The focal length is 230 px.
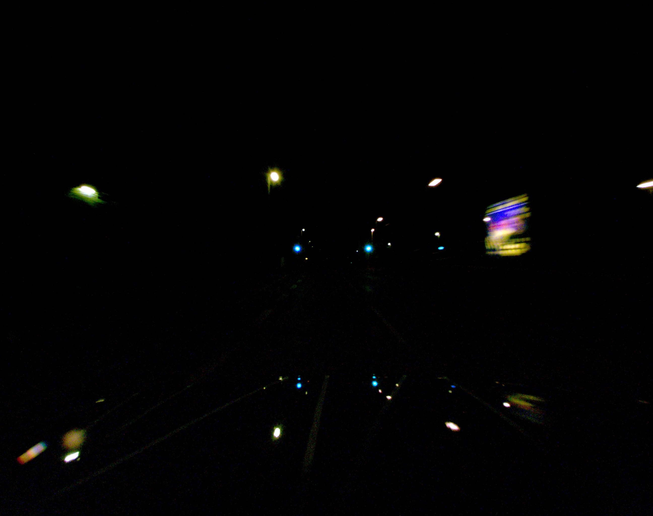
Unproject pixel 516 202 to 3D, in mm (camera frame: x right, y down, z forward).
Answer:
(4858, -1484, 5897)

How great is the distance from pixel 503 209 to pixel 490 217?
0.48 metres

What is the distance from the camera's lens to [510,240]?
6.11 m

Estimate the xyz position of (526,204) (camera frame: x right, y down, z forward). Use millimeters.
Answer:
(4823, -1363, 5559)

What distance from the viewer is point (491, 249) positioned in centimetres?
684

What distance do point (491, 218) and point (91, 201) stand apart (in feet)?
78.8

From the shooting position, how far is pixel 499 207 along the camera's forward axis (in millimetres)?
6476

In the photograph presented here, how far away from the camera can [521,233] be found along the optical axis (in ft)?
18.7

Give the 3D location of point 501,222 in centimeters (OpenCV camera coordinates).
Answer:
(488, -108, 644)

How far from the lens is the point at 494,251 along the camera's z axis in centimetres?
667

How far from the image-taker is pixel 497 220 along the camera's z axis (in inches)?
256

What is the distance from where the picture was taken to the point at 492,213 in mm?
6735

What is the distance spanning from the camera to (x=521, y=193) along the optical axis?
5699 millimetres

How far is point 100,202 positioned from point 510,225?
2462 cm

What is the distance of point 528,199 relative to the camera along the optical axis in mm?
5547
